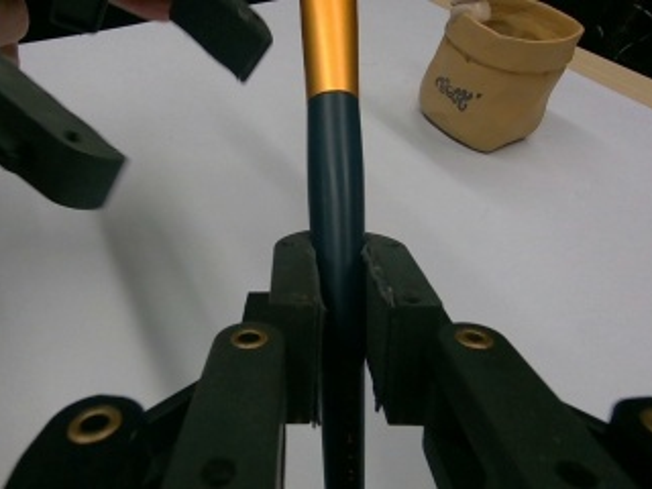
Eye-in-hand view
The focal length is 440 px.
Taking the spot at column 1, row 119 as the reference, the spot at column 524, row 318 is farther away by 12.6 cm.
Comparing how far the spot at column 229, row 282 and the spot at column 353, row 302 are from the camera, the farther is the spot at column 229, row 282.
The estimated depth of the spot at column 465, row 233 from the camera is 25.2 cm.
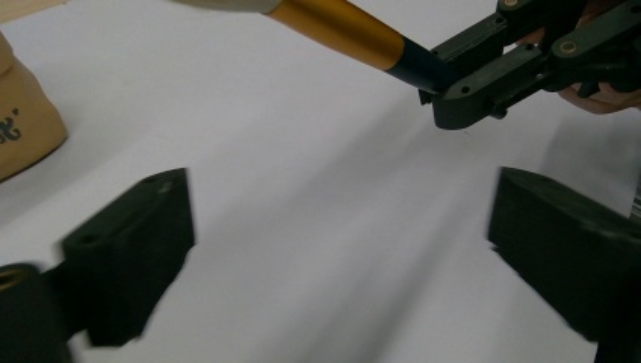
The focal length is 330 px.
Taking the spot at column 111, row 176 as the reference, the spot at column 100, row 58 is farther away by 6.5 cm.
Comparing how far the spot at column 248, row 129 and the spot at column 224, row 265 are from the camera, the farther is the spot at column 248, row 129.
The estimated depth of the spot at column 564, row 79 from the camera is 12.3 cm.
